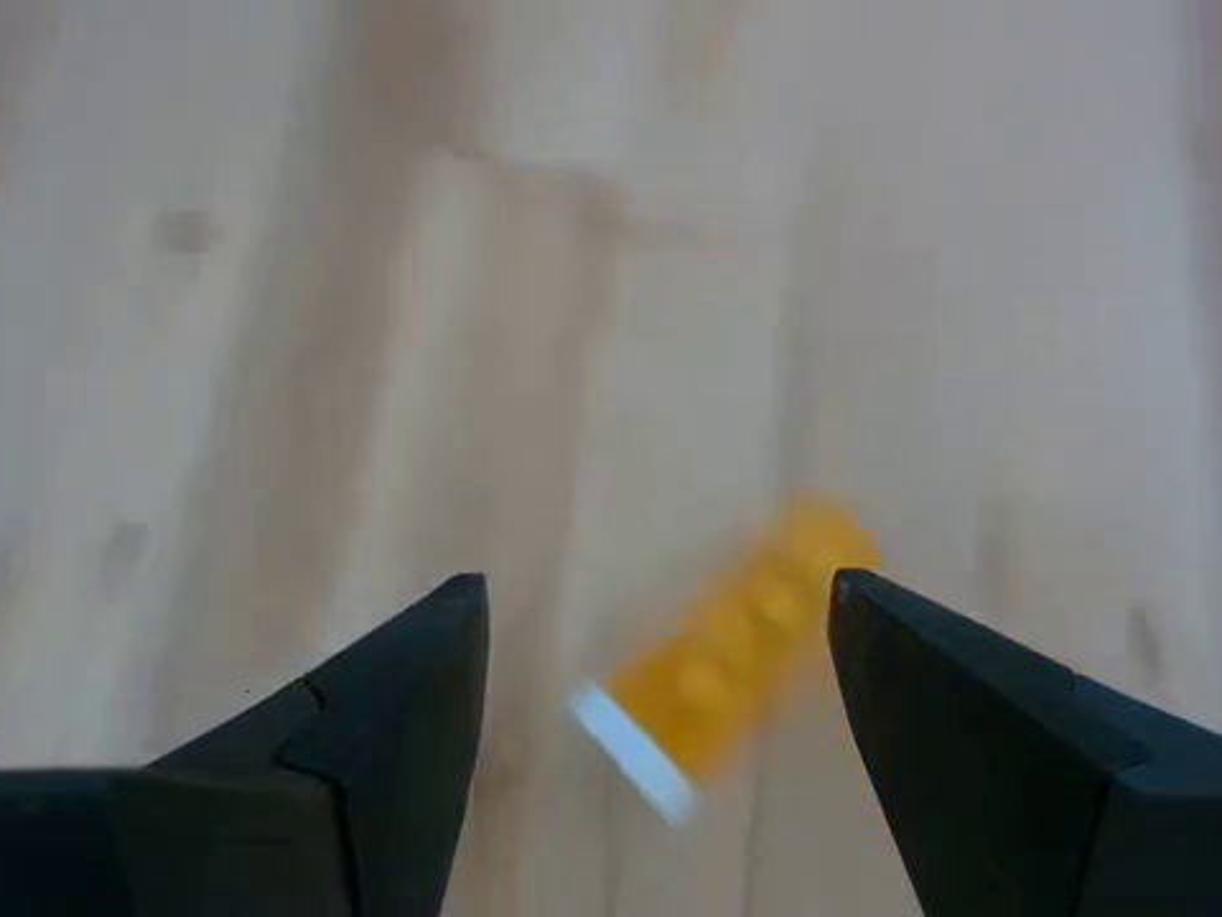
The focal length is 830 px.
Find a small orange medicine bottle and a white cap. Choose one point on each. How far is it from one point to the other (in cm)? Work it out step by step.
Small orange medicine bottle: at (742, 648), depth ~ 16.7 cm
White cap: at (622, 742), depth ~ 16.2 cm
Difference across the image ~ 3.0 cm
Depth difference = 16.7 - 16.2 = 0.5 cm
Straight-line distance = sqrt(difference across the image**2 + depth difference**2) = sqrt(3.0**2 + 0.5**2) = 3.0 cm
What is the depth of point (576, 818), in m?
0.159
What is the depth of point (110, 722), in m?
0.166
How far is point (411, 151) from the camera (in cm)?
19.9
